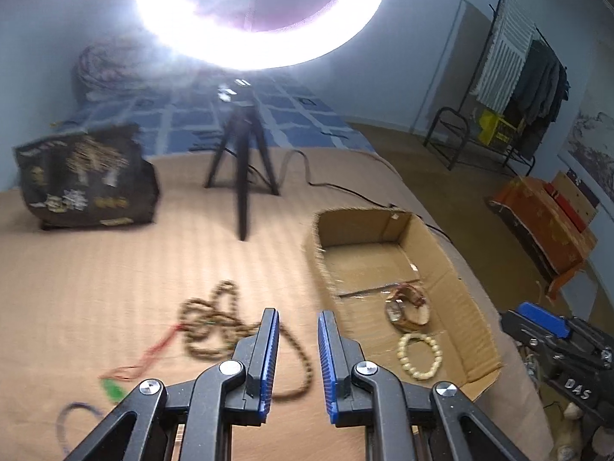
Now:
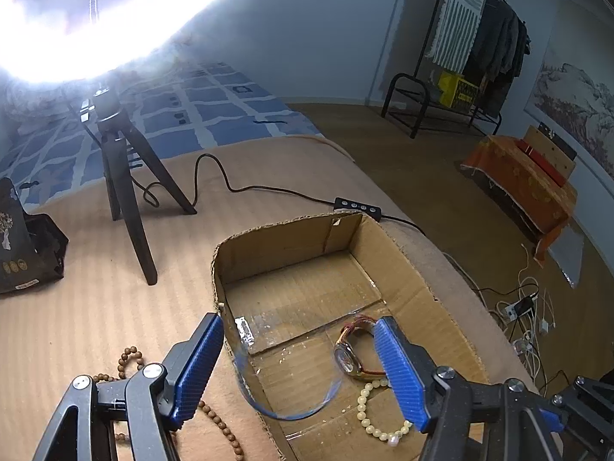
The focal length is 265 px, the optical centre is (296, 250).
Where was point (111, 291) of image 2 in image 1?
[207, 239]
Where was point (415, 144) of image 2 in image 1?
[451, 175]
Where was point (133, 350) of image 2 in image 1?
[228, 282]
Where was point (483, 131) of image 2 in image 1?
[516, 172]
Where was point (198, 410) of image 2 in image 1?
[279, 334]
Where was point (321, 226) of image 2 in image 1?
[383, 218]
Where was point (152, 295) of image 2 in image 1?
[244, 247]
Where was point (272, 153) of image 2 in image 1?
[339, 161]
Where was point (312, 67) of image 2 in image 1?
[365, 90]
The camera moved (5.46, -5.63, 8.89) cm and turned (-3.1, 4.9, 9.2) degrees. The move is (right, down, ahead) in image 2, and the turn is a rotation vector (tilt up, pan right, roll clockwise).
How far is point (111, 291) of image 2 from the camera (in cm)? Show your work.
Same point in image 1: (207, 239)
Lens distortion: too large to triangulate
Depth by eye ≈ 23.7 cm
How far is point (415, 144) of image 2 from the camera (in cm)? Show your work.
Same point in image 1: (451, 175)
Lens distortion: too large to triangulate
Depth by eye ≈ 142.9 cm
